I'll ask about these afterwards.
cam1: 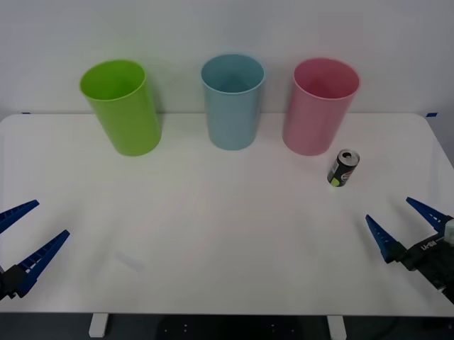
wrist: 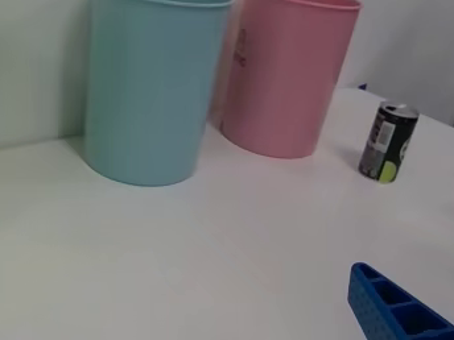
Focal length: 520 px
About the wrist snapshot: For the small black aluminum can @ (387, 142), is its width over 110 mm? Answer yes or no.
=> No.
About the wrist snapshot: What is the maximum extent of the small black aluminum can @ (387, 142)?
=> Approximately 104 mm.
